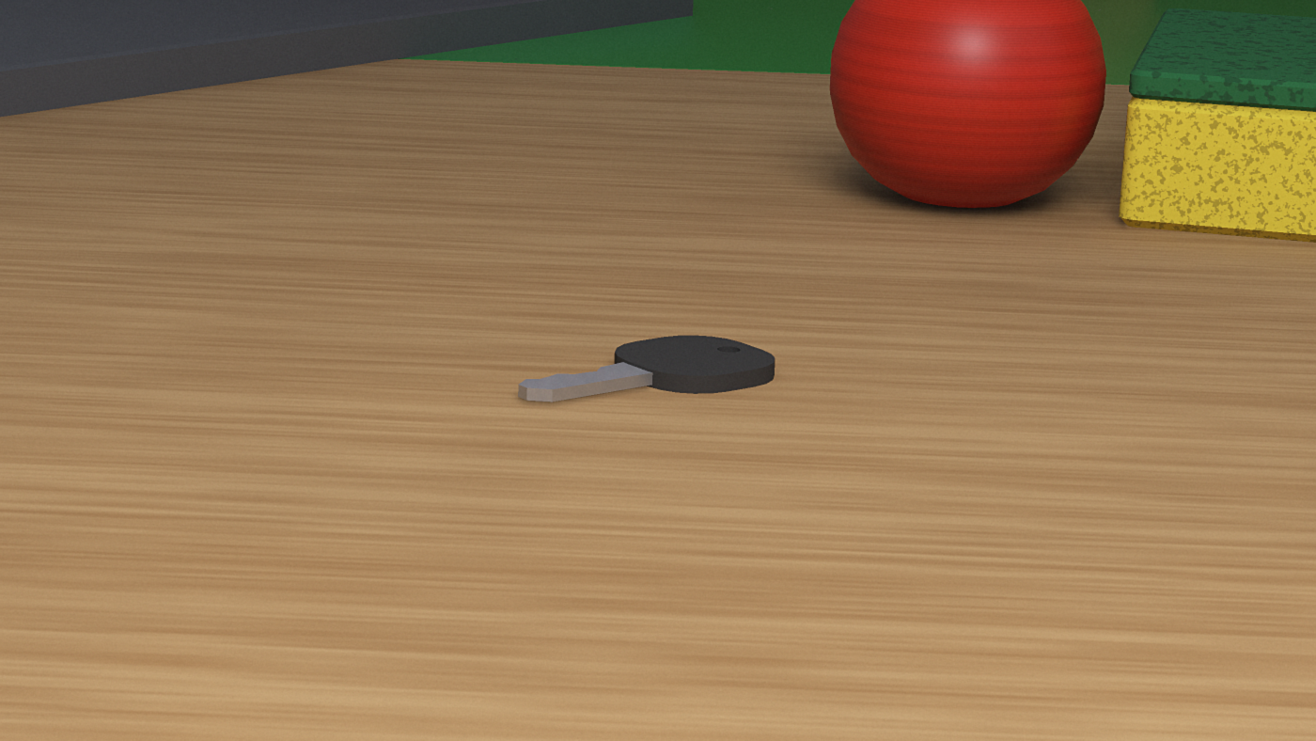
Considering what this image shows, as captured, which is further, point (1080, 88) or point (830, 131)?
point (830, 131)

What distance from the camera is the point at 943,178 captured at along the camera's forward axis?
0.613 meters

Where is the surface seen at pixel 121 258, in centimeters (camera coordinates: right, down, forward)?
(-10.4, -2.2, 55.6)

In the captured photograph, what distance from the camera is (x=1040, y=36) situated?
60.4 centimetres

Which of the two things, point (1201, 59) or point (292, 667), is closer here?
point (292, 667)

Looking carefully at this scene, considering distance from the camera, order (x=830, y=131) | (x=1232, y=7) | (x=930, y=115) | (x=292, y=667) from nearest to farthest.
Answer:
(x=292, y=667) < (x=930, y=115) < (x=830, y=131) < (x=1232, y=7)

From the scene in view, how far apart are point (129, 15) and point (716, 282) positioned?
0.346 metres

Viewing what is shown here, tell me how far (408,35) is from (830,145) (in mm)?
158

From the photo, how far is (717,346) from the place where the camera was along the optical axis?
49.4cm

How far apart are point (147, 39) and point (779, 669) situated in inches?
19.41

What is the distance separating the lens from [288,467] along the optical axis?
427mm

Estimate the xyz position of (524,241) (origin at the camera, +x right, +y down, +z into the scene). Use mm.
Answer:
(-27, -26, 584)

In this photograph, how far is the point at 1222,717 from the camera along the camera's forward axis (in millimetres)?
344

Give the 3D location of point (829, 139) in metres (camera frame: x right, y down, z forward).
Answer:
(0.042, -0.057, 0.709)

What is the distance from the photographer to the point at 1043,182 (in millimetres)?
621

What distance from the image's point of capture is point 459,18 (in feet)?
2.697

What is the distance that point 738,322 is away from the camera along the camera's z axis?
525 millimetres

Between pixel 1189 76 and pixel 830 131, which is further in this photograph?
pixel 830 131

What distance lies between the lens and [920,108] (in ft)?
1.984

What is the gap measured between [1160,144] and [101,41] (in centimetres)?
32.2

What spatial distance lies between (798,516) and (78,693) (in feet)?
0.387

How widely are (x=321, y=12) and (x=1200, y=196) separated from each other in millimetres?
341

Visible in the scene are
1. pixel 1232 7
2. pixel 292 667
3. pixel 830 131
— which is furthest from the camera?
pixel 1232 7
